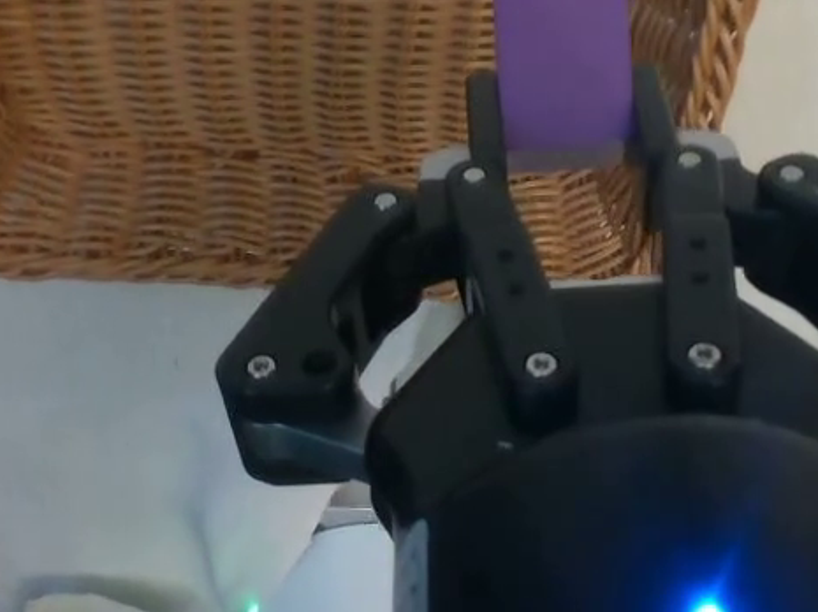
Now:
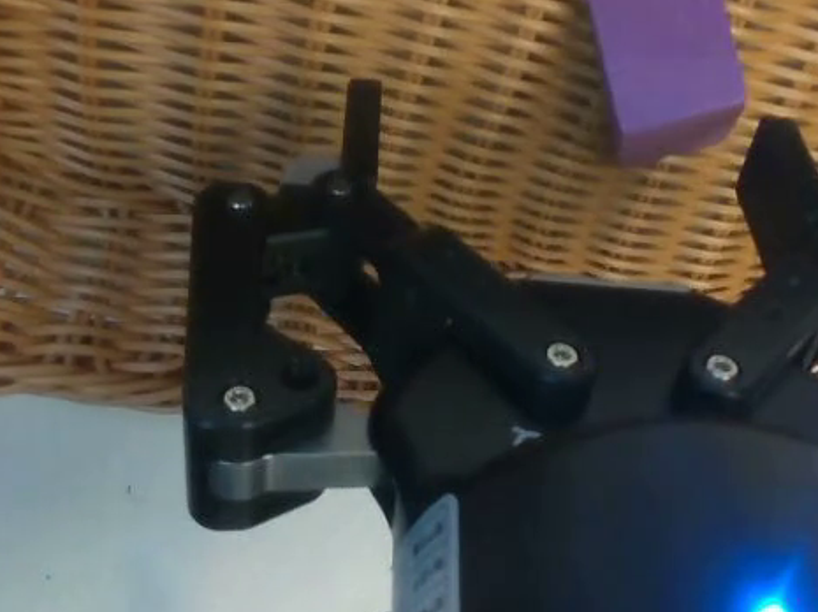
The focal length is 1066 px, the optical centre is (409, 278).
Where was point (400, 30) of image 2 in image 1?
[259, 4]
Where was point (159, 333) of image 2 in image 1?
[142, 229]
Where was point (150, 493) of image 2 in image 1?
[191, 362]
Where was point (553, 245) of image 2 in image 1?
[415, 139]
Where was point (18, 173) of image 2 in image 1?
[41, 135]
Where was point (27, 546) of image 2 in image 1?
[116, 411]
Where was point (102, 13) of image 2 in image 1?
[67, 22]
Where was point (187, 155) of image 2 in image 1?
[144, 108]
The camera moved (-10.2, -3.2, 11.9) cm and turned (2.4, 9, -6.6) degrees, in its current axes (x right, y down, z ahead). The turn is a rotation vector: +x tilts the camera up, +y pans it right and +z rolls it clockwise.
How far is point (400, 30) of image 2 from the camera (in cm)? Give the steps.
Match in image 1: (259, 4)
Lens distortion: small
With the camera's turn undone = (259, 4) rotated by (-2.4, -9, 6.6) degrees = (117, 17)
Disparity in x = 117 − 400 = -283 px
Pixels from centre = 117 − 409 = -292 px
Depth = (focal length × move right − pixels from centre × move ahead) ÷ disparity = (1066 × (-10.2) − (-292) × 11.9) ÷ (-283) = (-10873.2 − (-3474.8)) ÷ (-283) = -7398.4 ÷ (-283) = 26.1 cm
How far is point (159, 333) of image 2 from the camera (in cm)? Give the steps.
Match in image 1: (142, 229)
Lens distortion: small
With the camera's turn undone = (142, 229) rotated by (-2.4, -9, 6.6) degrees = (-38, 230)
Disparity in x = -38 − 159 = -197 px
Pixels from centre = -38 − 409 = -447 px
Depth = (focal length × move right − pixels from centre × move ahead) ÷ disparity = (1066 × (-10.2) − (-447) × 11.9) ÷ (-197) = (-10873.2 − (-5319.3)) ÷ (-197) = -5553.9 ÷ (-197) = 28.2 cm
